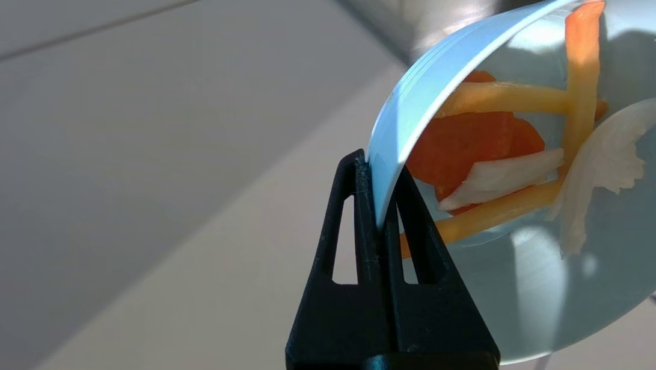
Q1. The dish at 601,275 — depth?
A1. 17.4 cm

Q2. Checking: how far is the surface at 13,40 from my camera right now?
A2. 34.7 cm

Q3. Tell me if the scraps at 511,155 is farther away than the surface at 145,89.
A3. No

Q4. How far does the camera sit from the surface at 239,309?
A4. 28.8 cm

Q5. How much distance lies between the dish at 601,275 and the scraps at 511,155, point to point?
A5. 6.9 cm

